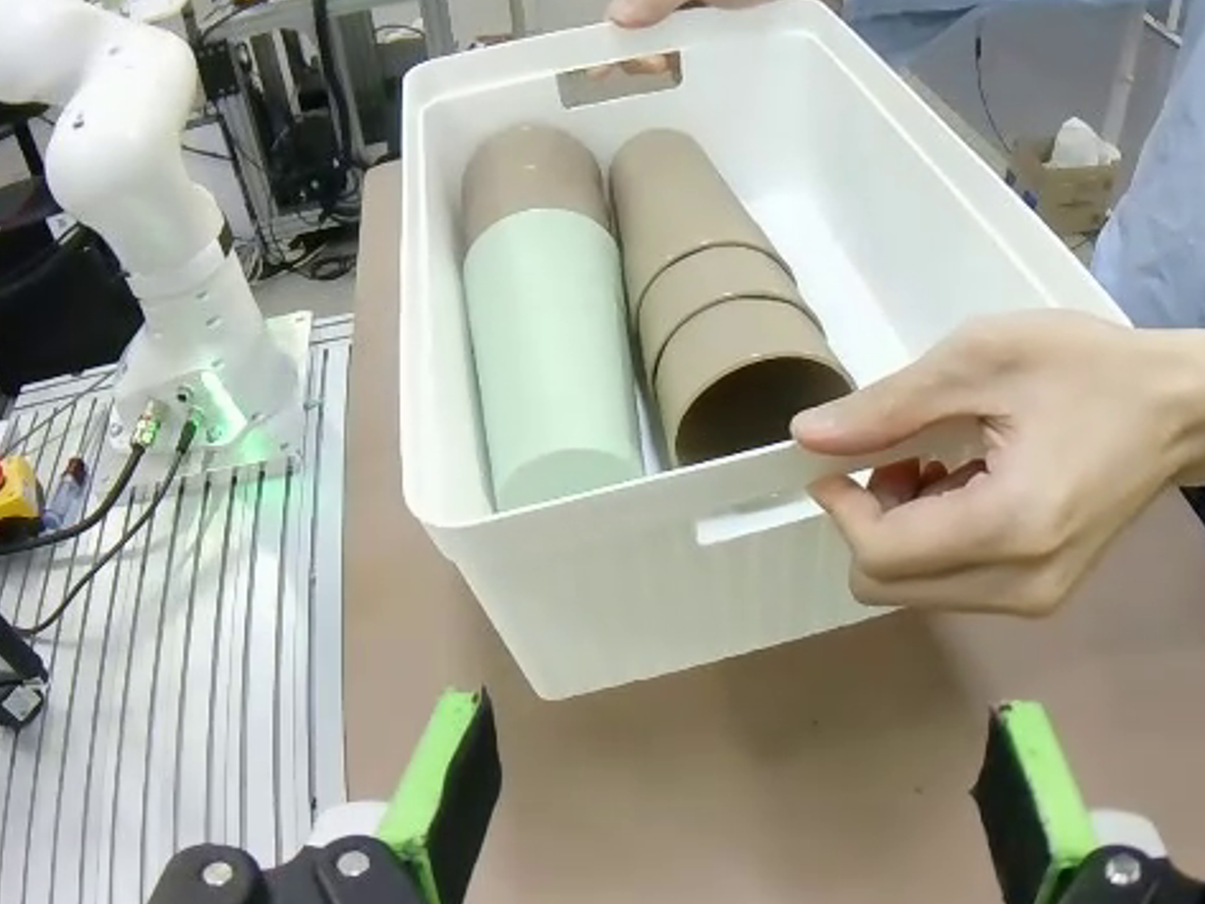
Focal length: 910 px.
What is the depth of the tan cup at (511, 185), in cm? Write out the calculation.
Actual span ≈ 8.2 cm
Edge pixels: (463, 192), (599, 175)
Span in pixels = √((599 − 463)² + (192 − 175)²) = 137 px
Depth = focal length × actual span / span in pixels = 910 × 8.2 / 137 = 54.5 cm
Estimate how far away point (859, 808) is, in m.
0.467
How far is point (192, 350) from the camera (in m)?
0.817
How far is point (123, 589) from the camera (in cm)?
75.2
